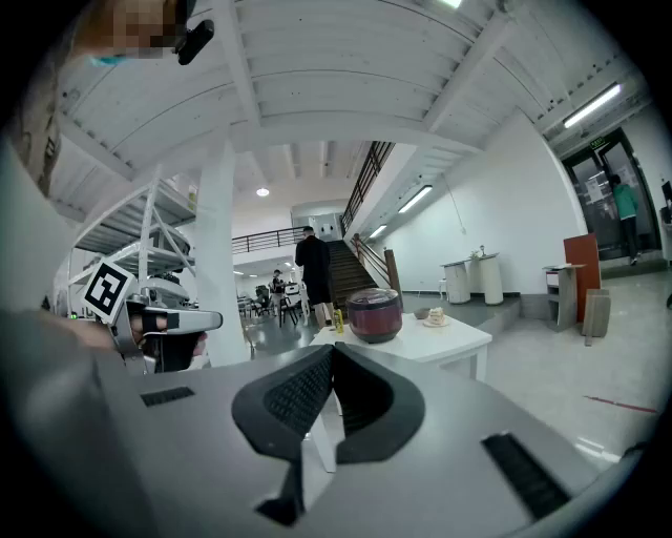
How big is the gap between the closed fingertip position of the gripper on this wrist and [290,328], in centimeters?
342.6

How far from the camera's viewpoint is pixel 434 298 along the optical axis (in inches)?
128.39

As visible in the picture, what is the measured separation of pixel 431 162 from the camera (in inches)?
91.09

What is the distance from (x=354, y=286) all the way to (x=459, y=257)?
8.275ft

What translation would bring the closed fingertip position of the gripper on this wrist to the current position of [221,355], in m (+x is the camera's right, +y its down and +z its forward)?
(-0.861, 0.615, 0.841)

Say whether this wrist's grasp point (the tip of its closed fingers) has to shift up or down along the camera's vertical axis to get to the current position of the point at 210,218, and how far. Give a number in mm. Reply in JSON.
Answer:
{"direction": "up", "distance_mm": 448}

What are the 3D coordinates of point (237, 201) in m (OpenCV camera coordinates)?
(-4.771, -3.187, 6.654)

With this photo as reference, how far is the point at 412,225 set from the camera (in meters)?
4.097

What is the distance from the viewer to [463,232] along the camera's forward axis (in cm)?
254.9

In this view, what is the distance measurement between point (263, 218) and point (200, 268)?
688.1 centimetres

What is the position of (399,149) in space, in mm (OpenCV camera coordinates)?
(1000, -1858, 2083)

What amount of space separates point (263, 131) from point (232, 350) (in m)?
2.034

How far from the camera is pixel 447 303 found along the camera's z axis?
2.674 m

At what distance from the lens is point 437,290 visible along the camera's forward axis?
139.30 inches

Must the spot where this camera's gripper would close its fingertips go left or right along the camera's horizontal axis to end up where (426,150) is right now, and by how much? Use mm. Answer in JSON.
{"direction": "right", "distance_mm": 1282}

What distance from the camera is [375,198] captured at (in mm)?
3337

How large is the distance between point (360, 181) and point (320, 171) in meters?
3.700

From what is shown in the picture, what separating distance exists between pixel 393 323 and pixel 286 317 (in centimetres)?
405.7

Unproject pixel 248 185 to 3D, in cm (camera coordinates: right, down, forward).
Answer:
(-408.4, -378.5, 634.8)

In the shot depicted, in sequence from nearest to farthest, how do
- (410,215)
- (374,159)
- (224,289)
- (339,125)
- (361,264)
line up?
(224,289) < (339,125) < (374,159) < (410,215) < (361,264)

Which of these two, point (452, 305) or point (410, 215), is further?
point (410, 215)

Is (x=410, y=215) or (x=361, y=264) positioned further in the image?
(x=361, y=264)

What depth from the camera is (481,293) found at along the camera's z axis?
235.4 cm

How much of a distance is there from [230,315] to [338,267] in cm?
401.3

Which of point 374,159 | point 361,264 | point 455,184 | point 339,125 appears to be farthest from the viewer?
point 361,264

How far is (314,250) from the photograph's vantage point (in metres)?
2.329

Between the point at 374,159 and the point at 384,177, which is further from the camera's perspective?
the point at 374,159
